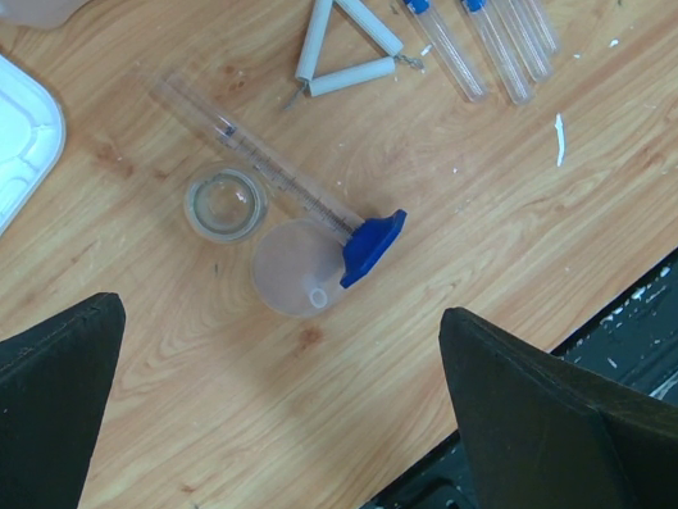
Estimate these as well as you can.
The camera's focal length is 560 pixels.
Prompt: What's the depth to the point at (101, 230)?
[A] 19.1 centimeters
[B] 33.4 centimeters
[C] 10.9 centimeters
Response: B

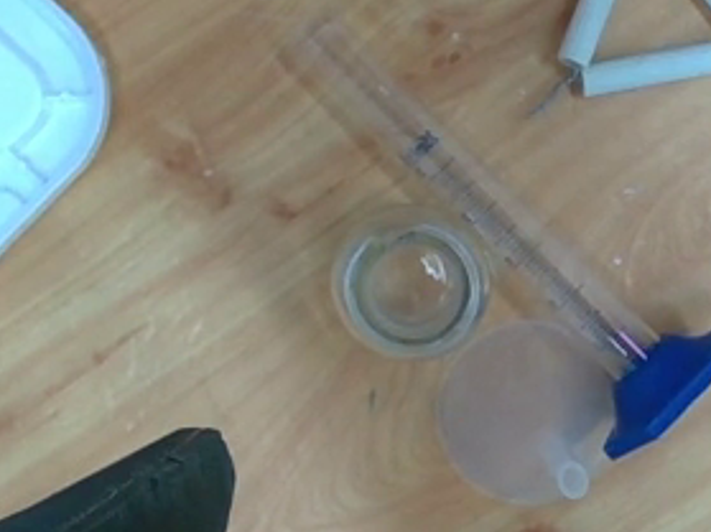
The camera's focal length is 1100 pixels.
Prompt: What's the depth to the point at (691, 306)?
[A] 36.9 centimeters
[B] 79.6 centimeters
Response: A

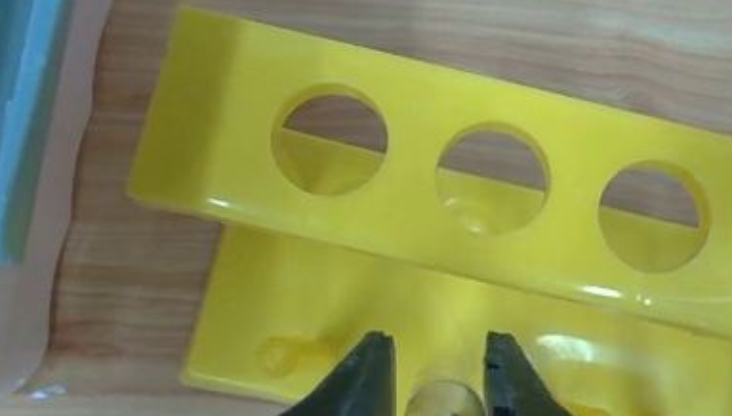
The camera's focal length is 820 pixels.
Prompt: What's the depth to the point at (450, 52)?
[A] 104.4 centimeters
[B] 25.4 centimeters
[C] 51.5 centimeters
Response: B

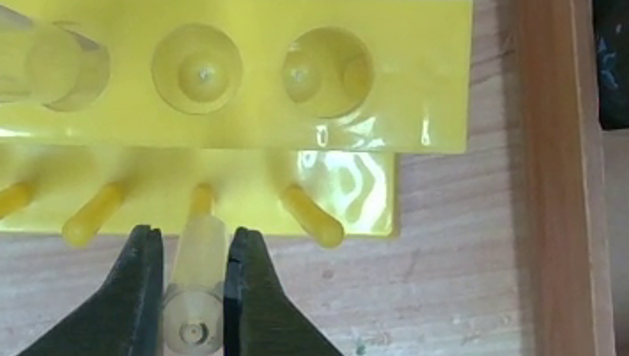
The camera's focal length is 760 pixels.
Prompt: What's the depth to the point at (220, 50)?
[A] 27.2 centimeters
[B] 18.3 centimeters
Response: B

